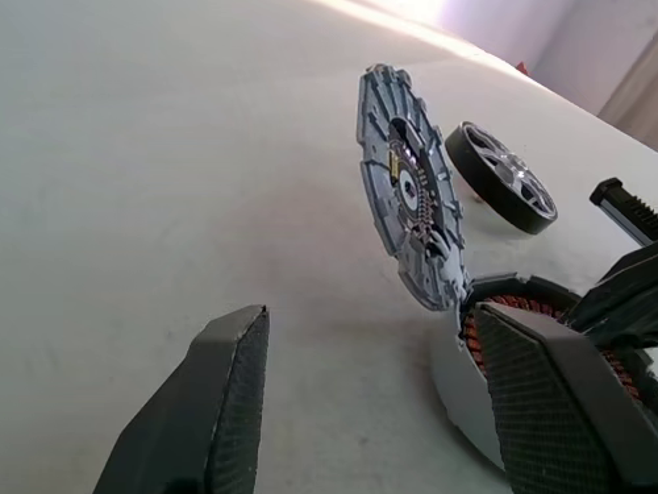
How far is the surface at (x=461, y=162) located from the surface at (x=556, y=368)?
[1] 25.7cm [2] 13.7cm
1
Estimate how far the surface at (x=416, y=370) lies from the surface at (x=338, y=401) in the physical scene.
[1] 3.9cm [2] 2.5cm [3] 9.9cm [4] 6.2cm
1
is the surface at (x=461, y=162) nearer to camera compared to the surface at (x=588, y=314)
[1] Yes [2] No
2
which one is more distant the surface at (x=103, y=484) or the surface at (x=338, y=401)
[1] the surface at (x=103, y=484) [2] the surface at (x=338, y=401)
2
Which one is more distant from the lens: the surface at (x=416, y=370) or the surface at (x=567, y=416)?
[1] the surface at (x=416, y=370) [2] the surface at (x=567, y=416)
1
